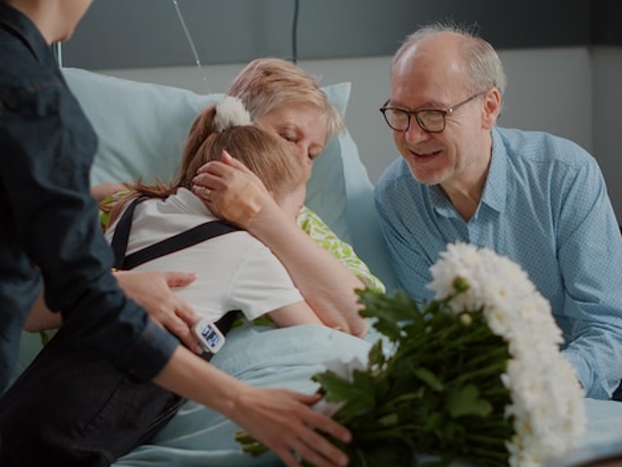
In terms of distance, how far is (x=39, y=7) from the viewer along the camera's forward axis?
155 cm

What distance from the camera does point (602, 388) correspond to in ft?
8.80

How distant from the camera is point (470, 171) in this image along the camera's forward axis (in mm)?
2835

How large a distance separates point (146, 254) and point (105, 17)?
1283mm

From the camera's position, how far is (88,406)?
6.65ft

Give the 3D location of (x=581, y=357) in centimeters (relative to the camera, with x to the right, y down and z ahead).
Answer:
(54, 25, 267)

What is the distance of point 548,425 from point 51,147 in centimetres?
66

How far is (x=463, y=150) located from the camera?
278cm

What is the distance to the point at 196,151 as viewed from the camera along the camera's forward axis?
2550 millimetres

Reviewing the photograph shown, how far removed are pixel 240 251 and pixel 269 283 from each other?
0.24 ft

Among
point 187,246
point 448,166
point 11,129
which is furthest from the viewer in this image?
point 448,166

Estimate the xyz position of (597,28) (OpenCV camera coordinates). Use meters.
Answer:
(0.94, -0.67, 4.37)

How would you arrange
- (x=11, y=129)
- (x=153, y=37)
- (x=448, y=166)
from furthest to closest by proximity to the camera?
(x=153, y=37), (x=448, y=166), (x=11, y=129)

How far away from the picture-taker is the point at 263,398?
5.38 ft

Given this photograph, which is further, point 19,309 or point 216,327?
point 216,327

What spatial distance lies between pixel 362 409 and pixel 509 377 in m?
0.21

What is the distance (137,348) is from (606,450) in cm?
57

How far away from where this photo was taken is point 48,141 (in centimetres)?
145

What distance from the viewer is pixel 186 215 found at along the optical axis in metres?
2.30

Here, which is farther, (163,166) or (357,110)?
(357,110)

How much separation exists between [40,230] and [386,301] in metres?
0.47

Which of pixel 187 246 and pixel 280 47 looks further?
pixel 280 47

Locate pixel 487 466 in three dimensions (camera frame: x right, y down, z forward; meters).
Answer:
(0.22, 0.29, 1.67)
